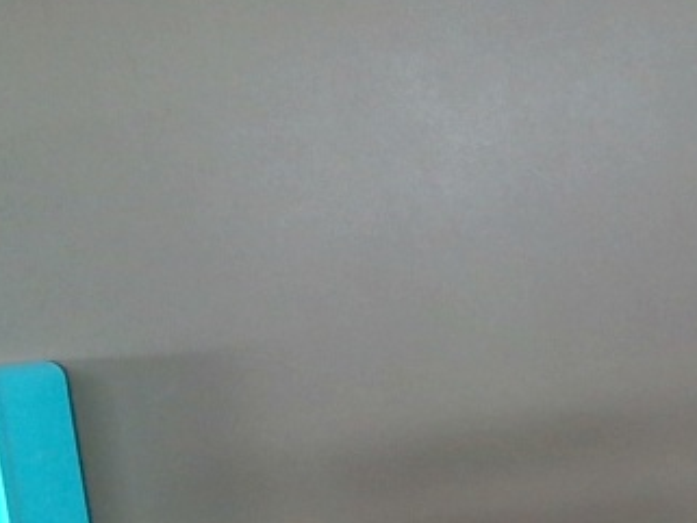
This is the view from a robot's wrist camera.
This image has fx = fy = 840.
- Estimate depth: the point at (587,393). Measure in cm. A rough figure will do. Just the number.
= 52
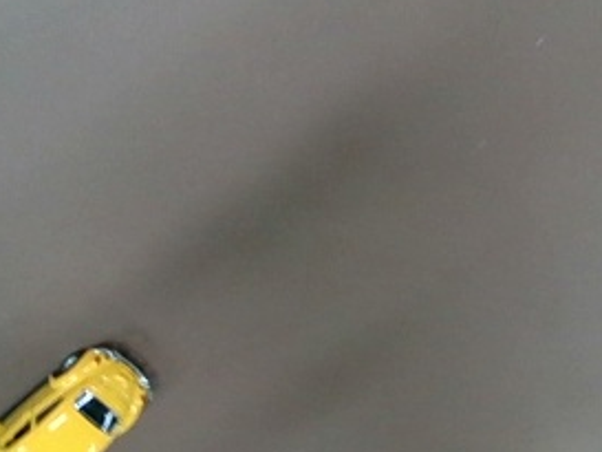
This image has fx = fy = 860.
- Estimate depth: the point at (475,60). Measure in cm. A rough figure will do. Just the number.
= 40
